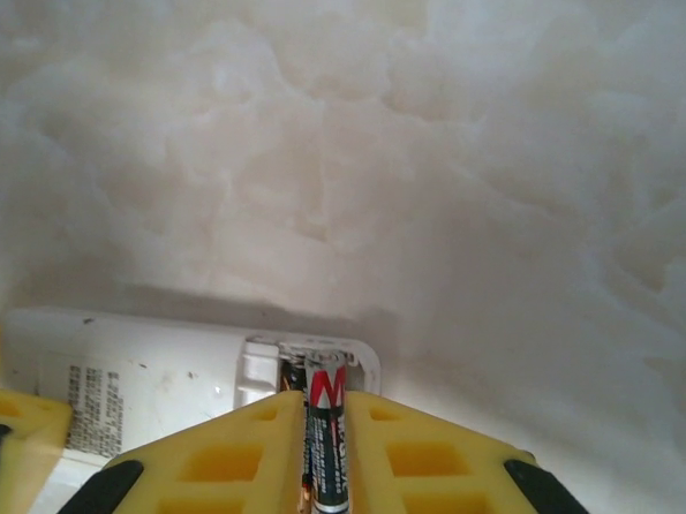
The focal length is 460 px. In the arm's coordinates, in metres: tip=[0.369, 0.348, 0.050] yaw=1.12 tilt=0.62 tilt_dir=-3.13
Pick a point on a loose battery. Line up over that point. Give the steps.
Loose battery: pixel (326, 456)
Going straight down, the gripper lands at: (356, 384)
Offset right in the picture ~ -0.007 m
Offset up in the picture ~ -0.018 m
Picture right, in the arm's axes = (cos(yaw), sin(yaw)) = (cos(1.12), sin(1.12)) = (0.436, 0.900)
Picture up, in the arm's axes = (-sin(yaw), cos(yaw)) = (-0.900, 0.436)
Move = offset right * picture right + offset up * picture up = -0.007 * (0.436, 0.900) + (-0.018) * (-0.900, 0.436) = (0.013, -0.014) m
Target = tip + move = (0.369, 0.348) + (0.013, -0.014) = (0.382, 0.334) m
Distance to move = sqrt(0.013**2 + (-0.014)**2) = 0.019 m
Lined up to begin with (within 0.02 m)? 0.019 < 0.02, so yes
